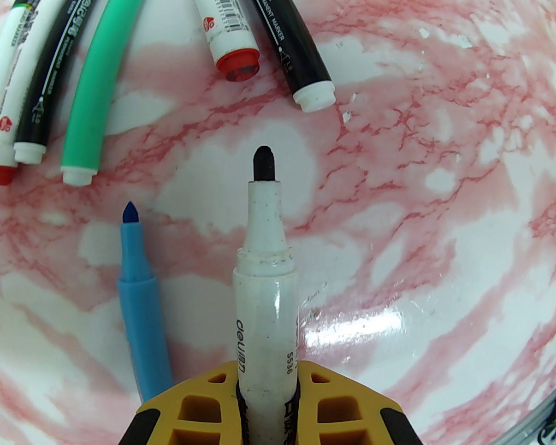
The depth of the blue pen @ <141, 301> is 95 mm.
As the crow flies, the blue pen @ <141, 301> to the point at <486, 331> is 168 mm.
The difference in camera distance, the point at <435, 370> minus the white-barrelled marker @ <264, 278>, is 66 mm.
Looking through the camera, the point at <444, 372> is about 129 mm away.
